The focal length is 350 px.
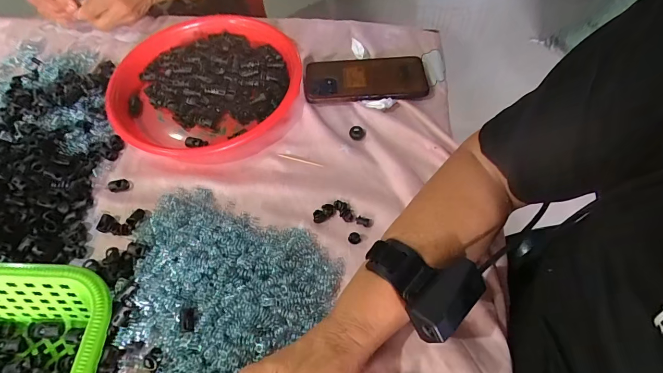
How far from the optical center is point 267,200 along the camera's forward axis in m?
0.396

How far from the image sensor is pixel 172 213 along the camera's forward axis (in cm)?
38.2

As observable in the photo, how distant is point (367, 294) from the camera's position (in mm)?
284

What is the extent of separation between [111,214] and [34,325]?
0.127 meters

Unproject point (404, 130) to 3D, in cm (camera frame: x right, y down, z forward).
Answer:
(9.1, -7.0, 43.5)

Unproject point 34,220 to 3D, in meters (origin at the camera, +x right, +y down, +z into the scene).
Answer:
(-0.322, 0.037, 0.377)

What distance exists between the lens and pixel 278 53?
505 millimetres

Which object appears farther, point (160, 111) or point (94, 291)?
point (160, 111)

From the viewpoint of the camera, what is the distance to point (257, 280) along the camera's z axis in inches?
13.19

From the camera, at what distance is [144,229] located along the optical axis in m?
0.380

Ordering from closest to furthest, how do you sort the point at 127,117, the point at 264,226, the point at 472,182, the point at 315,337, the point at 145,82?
1. the point at 315,337
2. the point at 472,182
3. the point at 264,226
4. the point at 127,117
5. the point at 145,82

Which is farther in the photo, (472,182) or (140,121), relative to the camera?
(140,121)

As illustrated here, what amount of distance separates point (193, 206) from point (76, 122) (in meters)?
0.212

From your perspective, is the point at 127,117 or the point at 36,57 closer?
the point at 127,117

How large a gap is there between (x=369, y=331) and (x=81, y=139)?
42.1 cm

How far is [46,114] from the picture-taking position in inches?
17.66

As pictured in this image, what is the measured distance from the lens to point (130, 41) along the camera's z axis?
0.558 metres

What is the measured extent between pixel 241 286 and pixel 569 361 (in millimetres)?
272

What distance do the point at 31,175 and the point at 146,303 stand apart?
0.216m

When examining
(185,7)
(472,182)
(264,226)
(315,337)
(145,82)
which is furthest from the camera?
(185,7)

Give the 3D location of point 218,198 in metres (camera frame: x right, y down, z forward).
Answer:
(-0.131, 0.014, 0.402)

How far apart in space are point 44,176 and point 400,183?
16.08 inches

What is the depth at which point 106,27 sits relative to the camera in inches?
22.16
